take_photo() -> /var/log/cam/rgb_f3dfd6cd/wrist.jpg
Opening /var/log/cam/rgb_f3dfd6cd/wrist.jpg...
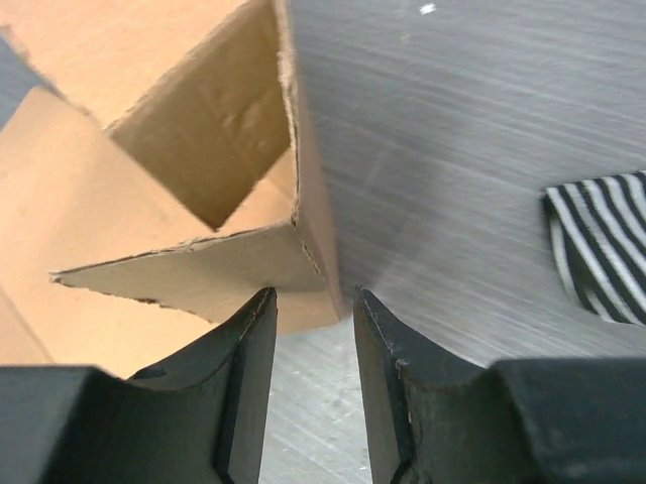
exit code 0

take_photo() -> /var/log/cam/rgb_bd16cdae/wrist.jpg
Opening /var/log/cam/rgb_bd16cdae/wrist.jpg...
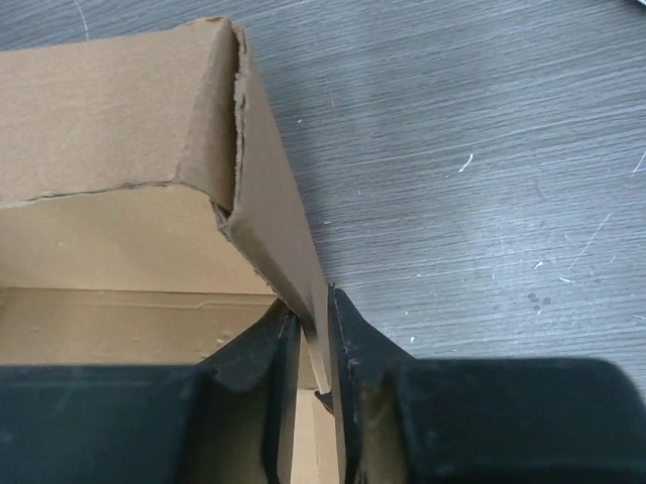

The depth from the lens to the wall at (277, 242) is 109 millimetres.
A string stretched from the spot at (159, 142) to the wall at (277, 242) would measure 39 millimetres.
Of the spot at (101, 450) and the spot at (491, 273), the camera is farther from the spot at (491, 273).
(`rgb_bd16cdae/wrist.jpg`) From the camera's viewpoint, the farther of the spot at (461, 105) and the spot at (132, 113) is the spot at (461, 105).
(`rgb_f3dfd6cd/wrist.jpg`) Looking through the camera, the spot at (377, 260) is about 263 millimetres away.
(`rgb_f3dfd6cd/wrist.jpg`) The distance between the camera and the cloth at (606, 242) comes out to 209 millimetres.
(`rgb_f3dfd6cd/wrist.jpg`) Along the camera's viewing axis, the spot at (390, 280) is 259 millimetres out.
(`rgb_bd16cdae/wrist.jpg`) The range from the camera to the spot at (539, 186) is 222 millimetres.
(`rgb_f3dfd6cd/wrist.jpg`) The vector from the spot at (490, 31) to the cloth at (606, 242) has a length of 151 millimetres.
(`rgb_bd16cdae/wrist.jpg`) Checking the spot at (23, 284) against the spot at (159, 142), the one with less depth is the spot at (159, 142).
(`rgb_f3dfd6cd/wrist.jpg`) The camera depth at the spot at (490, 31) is 255 millimetres.
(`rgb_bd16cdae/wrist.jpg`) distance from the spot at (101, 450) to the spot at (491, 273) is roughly 236 millimetres
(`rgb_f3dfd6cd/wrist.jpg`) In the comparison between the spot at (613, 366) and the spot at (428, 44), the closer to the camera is the spot at (613, 366).
